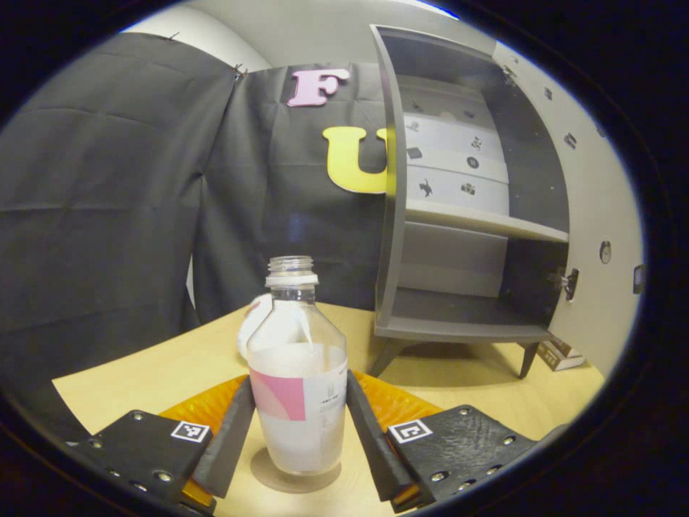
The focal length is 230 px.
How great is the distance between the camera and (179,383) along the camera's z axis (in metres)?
0.269

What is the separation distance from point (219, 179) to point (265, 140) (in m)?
0.287

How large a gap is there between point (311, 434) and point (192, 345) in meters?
0.457

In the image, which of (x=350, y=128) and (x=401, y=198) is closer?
(x=401, y=198)

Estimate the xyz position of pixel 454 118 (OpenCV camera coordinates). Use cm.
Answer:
(39.8, -51.6, 56.7)

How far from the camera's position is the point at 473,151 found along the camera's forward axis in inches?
22.51

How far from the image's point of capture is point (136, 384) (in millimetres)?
213

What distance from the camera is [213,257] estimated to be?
0.884m

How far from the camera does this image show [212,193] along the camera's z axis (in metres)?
0.858

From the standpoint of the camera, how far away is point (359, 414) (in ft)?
0.300

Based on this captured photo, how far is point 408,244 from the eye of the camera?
607mm

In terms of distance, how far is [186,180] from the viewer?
75.1 centimetres

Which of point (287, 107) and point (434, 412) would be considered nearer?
point (434, 412)

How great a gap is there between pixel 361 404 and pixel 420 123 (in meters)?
0.796

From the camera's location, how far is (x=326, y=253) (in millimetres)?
861

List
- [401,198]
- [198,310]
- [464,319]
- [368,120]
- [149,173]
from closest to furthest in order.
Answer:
[401,198], [464,319], [149,173], [368,120], [198,310]

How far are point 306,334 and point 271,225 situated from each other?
83.3cm

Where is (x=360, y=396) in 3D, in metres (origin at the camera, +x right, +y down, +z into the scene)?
(0.013, 0.085, 0.104)

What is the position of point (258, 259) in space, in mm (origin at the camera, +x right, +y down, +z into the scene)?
(-358, 4, 912)

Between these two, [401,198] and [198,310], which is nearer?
[401,198]

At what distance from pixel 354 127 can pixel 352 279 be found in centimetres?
70.3

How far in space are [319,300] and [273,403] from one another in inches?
31.44

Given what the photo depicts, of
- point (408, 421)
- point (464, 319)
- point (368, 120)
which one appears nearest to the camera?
point (408, 421)
